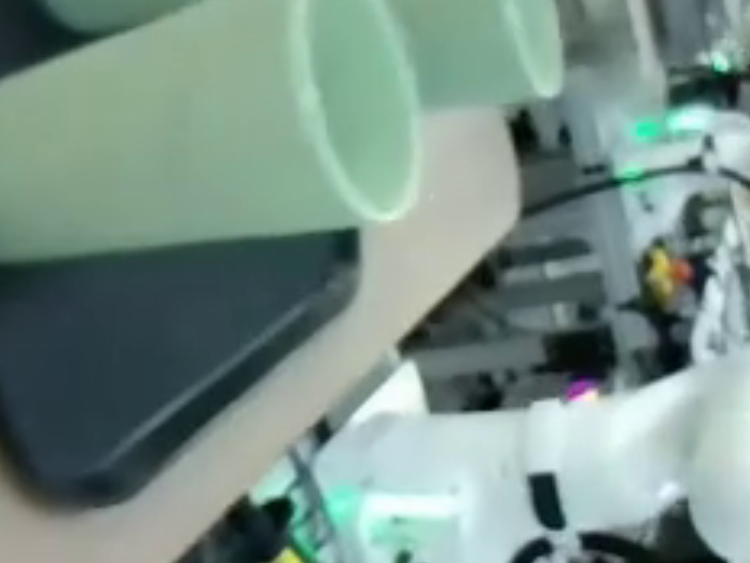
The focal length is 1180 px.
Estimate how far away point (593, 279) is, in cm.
238.5
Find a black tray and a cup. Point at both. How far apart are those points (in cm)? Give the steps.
Black tray: pixel (101, 357), depth ≈ 47.9 cm
Cup: pixel (253, 114), depth ≈ 34.6 cm
Offset across the image ≈ 11.8 cm
Depth offset = 47.9 − 34.6 = 13.3 cm
Straight-line distance = √(offset across the image² + depth offset²) = √(11.8² + 13.3²) = 17.8 cm
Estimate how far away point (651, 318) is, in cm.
230.5
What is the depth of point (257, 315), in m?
0.608
